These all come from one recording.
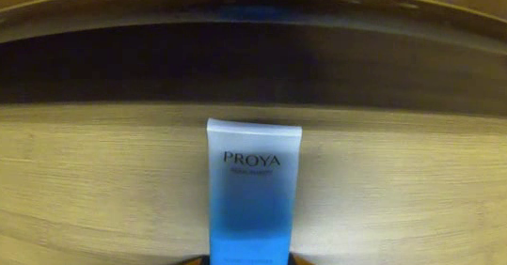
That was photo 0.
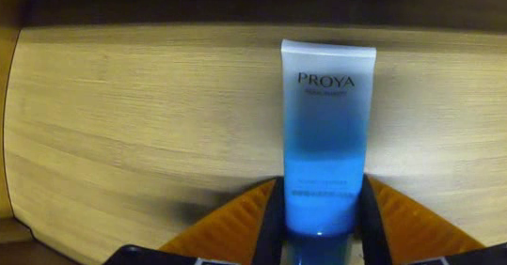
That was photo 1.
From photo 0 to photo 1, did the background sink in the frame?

no

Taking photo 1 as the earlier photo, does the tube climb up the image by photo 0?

no

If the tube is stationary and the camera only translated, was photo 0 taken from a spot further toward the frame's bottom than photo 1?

no

